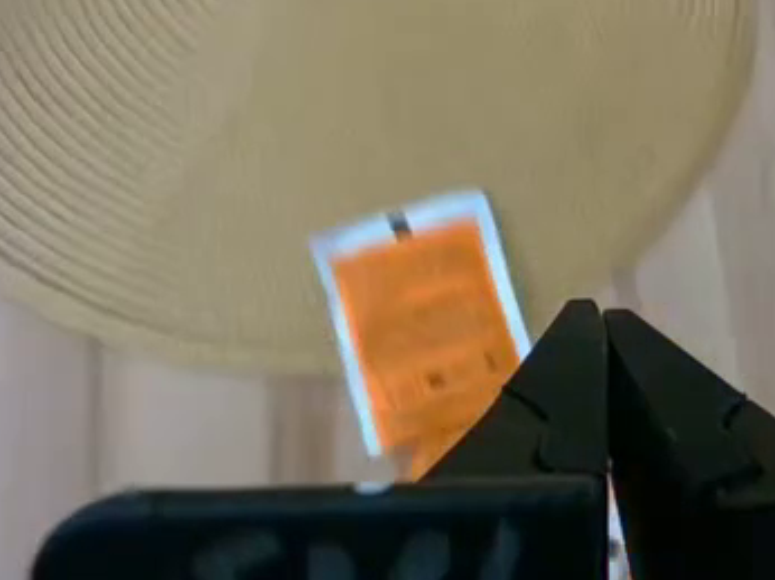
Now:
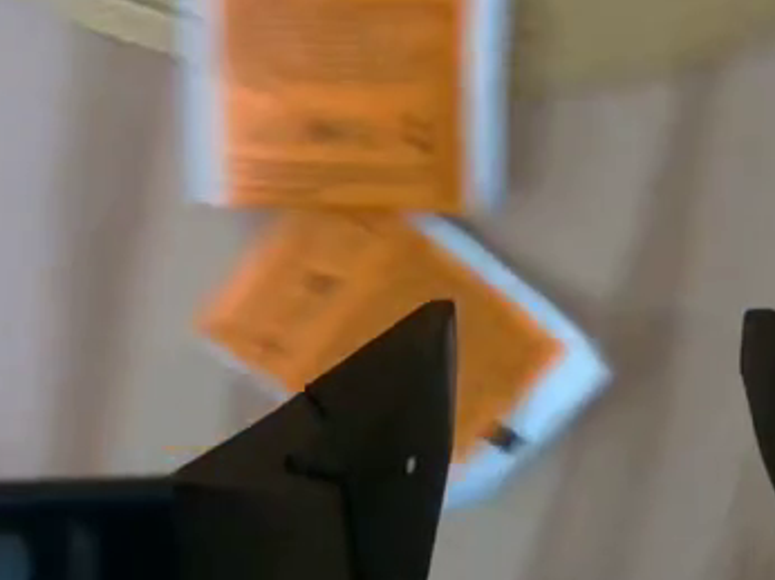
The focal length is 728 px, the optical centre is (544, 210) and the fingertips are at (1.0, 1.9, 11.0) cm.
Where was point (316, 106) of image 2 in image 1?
[424, 366]
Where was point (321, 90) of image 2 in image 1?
[425, 356]
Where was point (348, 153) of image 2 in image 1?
[451, 386]
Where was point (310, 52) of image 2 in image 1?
[413, 338]
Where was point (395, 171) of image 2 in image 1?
[482, 387]
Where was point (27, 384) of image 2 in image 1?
out of view
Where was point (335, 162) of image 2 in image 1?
[446, 394]
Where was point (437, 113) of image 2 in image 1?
[497, 345]
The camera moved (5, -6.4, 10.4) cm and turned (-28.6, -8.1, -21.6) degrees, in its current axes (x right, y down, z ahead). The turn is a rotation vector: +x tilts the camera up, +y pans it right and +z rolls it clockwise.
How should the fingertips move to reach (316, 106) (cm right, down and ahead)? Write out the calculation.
Same point in image 1: (424, 366)
Lens distortion: small
With the camera's turn undone = (424, 366) rotated by (28.6, 8.1, 21.6) degrees = (546, -34)
Shift in x = 546 - 316 = 230 px
Pixels from centre = 546 - 544 = 2 px
Depth = (focal length · move right - pixels from centre · move ahead) / shift = (728 · 5 - 2 · 10.4) / 230 = (3640 - 20.8) / 230 = 3619.2 / 230 = 15.7 cm
Right of the camera = (x - centre x) · depth / focal length = (316 - 544) · 15.7 / 728 = -4.9 cm
Down from the camera = (y - centre y) · depth / focal length = (106 - 210) · 15.7 / 728 = -2.2 cm
From the fingertips = (right, down, depth) - fingertips = (-4.9, -2.2, 15.7) - (1.0, 1.9, 11.0) = (-5.9, -4.1, 4.7) cm
Between the fingers? no
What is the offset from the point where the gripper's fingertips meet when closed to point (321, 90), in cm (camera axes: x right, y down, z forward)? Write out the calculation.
Same point in image 1: (425, 356)
Lens distortion: small
With the camera's turn undone = (425, 356) rotated by (28.6, 8.1, 21.6) degrees = (550, -44)
Shift in x = 550 - 321 = 229 px
Pixels from centre = 550 - 544 = 6 px
Depth = (focal length · move right - pixels from centre · move ahead) / shift = (728 · 5 - 6 · 10.4) / 229 = (3640 - 62.4) / 229 = 3577.6 / 229 = 15.6 cm
Right of the camera = (x - centre x) · depth / focal length = (321 - 544) · 15.6 / 728 = -4.8 cm
Down from the camera = (y - centre y) · depth / focal length = (90 - 210) · 15.6 / 728 = -2.6 cm
From the fingertips = (right, down, depth) - fingertips = (-4.8, -2.6, 15.6) - (1.0, 1.9, 11.0) = (-5.8, -4.5, 4.6) cm
Between the fingers? no
